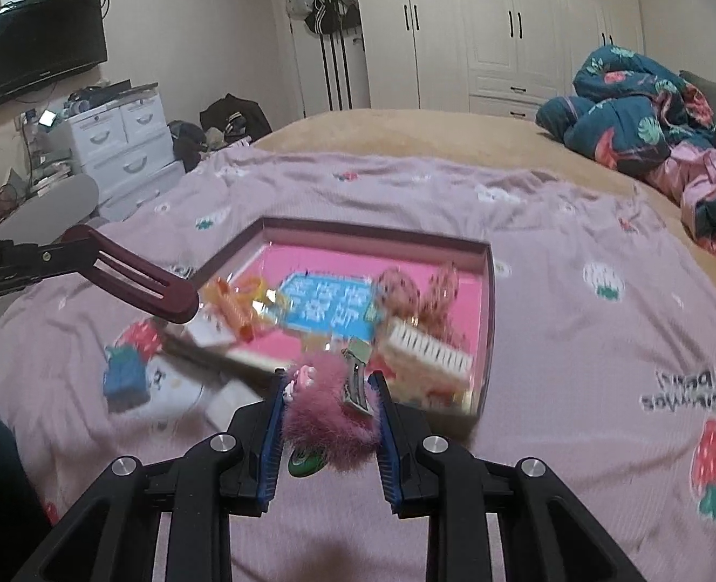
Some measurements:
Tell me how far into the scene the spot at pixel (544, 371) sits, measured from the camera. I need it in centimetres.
~25.1 centimetres.
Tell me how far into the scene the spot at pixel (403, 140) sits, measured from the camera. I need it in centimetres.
~93.5 centimetres.
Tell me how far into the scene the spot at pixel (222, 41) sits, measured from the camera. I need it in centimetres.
~190.7 centimetres.
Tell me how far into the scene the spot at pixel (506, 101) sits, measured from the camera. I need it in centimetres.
~208.5 centimetres.
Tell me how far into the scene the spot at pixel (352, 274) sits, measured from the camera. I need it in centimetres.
~38.3 centimetres.
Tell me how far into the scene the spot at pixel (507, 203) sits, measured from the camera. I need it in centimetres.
~50.1 centimetres.
